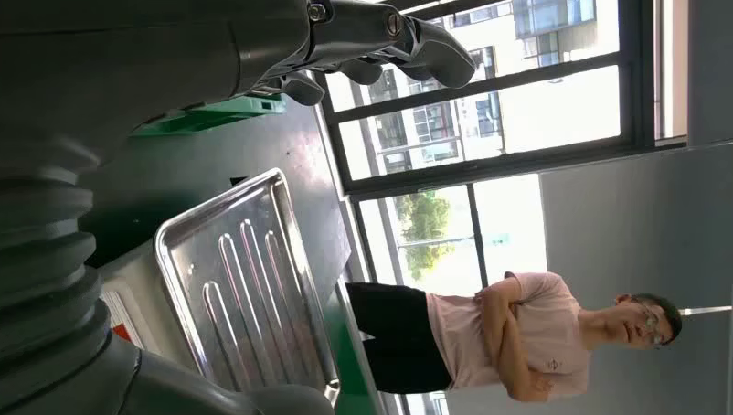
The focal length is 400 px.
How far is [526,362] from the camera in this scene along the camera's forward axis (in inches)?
55.12

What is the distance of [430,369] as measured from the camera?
151.6 centimetres

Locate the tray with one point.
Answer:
[238, 286]

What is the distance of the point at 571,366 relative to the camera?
1379mm

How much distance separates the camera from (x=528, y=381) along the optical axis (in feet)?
4.561
